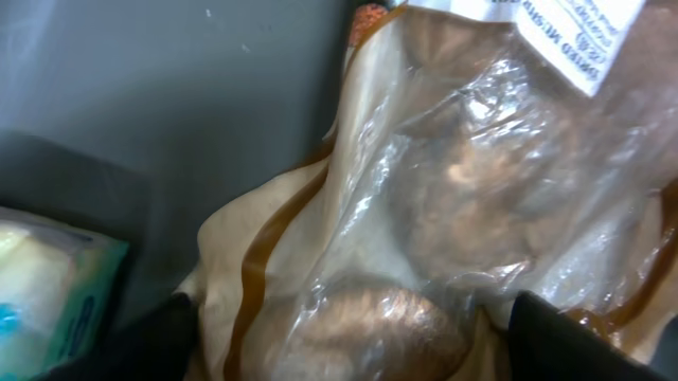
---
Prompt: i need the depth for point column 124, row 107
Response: Approx. 101 mm.

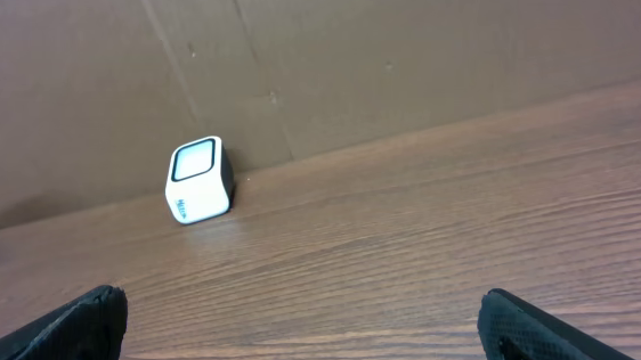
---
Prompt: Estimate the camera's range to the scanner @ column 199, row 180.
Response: Approx. 535 mm.

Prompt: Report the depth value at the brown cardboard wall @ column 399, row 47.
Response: Approx. 546 mm.

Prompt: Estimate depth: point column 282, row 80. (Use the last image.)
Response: Approx. 590 mm.

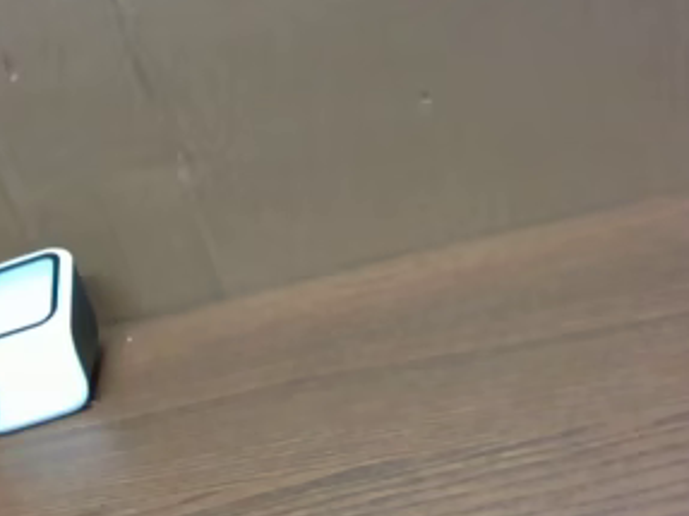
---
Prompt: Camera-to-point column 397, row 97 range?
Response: Approx. 583 mm.

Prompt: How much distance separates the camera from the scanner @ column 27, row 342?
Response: Approx. 516 mm.

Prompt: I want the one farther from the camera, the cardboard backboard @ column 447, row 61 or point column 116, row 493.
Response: The cardboard backboard @ column 447, row 61.

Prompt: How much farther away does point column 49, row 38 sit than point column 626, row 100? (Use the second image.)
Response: Approx. 97 mm.

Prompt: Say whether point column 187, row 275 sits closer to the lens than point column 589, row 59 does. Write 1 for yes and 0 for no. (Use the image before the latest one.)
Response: 1

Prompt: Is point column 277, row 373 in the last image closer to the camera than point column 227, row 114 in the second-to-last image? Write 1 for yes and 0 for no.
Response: 1

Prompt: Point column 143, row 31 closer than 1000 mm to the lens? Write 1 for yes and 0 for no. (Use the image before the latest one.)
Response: 1

